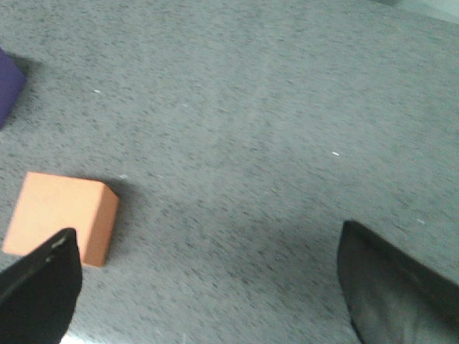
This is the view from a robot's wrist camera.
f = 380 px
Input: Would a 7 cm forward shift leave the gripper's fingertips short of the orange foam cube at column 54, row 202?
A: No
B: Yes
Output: B
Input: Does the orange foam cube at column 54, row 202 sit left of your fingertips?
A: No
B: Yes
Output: B
